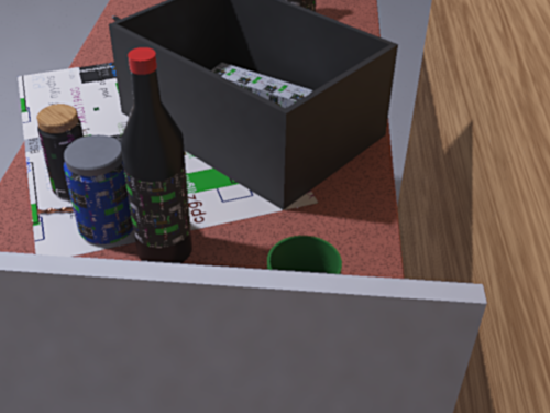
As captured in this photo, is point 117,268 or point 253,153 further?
point 253,153

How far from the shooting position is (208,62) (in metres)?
1.30

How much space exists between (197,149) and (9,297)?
0.54 m

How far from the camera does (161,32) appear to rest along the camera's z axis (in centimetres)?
117.6

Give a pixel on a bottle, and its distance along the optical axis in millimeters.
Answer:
(155,169), 814 millimeters

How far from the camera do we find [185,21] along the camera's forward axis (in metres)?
1.21

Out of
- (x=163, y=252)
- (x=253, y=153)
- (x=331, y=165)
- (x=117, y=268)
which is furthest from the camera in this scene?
(x=331, y=165)

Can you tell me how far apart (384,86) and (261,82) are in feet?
0.77

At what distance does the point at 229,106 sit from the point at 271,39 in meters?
0.29

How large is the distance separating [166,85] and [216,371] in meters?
0.56

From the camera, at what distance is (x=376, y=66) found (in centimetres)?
103.2

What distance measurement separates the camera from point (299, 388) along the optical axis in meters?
0.64

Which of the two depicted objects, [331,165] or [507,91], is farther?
[331,165]

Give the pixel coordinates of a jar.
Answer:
[55, 141]

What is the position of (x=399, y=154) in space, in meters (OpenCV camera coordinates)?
(0.425, -0.177, 2.364)

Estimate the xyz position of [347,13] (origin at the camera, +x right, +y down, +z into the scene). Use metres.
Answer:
(0.158, -0.424, 1.512)

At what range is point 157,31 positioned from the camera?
3.836 feet

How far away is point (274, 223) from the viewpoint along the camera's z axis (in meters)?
1.00

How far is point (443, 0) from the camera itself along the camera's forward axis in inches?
56.90
